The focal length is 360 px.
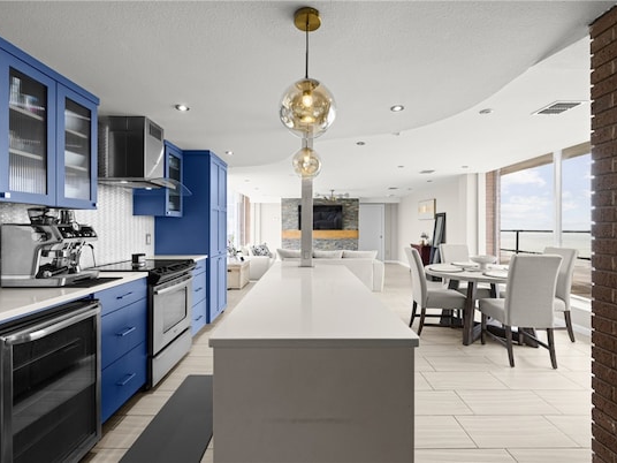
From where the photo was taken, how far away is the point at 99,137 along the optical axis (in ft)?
10.3

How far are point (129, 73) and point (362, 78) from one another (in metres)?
1.48

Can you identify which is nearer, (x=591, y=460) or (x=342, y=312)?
(x=342, y=312)

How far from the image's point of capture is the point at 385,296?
21.5ft

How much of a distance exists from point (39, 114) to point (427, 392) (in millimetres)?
3237

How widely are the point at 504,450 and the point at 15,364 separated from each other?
98.6 inches

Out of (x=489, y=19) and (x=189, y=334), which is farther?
(x=189, y=334)

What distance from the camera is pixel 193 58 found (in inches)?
81.7

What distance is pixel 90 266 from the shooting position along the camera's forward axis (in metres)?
3.17

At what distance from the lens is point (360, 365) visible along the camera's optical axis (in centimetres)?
112

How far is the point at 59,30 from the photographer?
5.87 feet

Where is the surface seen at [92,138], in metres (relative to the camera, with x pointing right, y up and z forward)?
(-1.58, 0.68, 2.66)

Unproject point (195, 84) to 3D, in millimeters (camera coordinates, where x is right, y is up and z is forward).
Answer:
(-770, 996, 2461)

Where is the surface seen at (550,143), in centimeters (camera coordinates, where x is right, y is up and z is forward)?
(327, 119, 490)

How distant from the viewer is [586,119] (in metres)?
3.81

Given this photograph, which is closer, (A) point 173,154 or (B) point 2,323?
(B) point 2,323

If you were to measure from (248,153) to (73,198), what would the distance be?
2.53 meters

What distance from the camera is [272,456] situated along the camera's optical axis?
110 centimetres

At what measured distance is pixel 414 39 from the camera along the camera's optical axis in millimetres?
1874

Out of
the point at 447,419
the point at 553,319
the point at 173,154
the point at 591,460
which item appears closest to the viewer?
the point at 591,460

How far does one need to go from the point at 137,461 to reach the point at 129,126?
257cm

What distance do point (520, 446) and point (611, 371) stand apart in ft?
2.46

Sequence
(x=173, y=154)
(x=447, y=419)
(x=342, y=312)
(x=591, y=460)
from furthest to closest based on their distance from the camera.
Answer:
(x=173, y=154) > (x=447, y=419) > (x=591, y=460) > (x=342, y=312)
